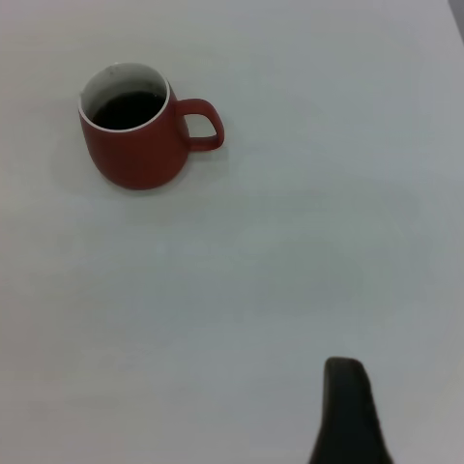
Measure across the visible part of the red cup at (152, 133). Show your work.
Physical size ≈ 10.9 cm
Endpoints: (108, 68), (178, 171)
Size in the image = sqrt((178 - 108)^2 + (171 - 68)^2) = 125 px
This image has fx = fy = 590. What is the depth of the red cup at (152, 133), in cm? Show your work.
Distance from the camera = focal length * physical size / size in the image = 590 * 10.9 / 125 = 51.4 cm
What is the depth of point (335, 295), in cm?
50.1
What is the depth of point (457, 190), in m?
0.548
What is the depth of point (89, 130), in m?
0.499
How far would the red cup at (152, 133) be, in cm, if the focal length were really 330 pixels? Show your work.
Distance from the camera = focal length * physical size / size in the image = 330 * 10.9 / 125 = 28.8 cm
